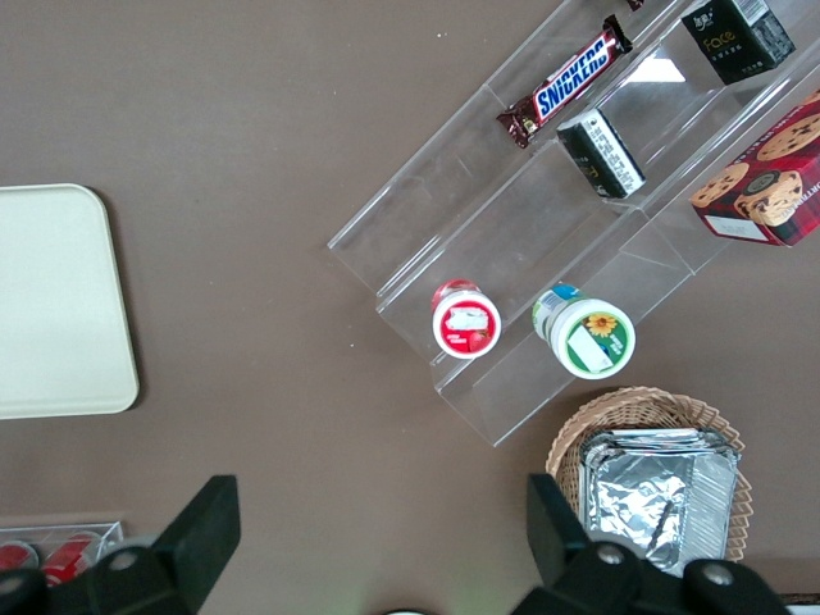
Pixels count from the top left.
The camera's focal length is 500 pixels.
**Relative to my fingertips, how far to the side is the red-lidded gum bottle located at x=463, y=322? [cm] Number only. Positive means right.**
+4.6

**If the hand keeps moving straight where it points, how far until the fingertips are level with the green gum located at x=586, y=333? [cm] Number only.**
18.6

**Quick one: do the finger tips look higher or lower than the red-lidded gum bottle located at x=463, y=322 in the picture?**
Lower.

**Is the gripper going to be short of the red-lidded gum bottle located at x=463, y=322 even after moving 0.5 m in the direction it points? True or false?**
False.

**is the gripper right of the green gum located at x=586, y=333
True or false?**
False.

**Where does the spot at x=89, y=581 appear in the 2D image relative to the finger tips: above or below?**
Below.

